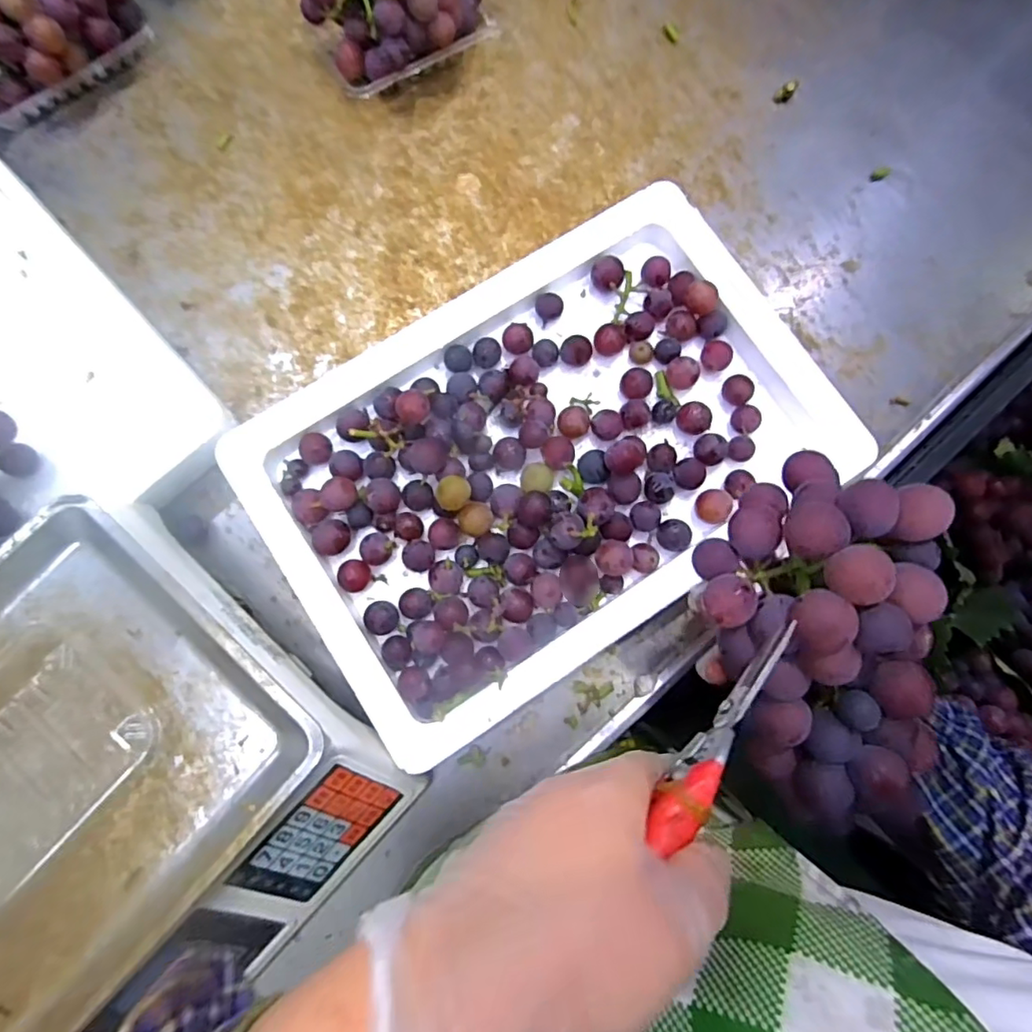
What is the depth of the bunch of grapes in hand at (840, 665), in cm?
30.5
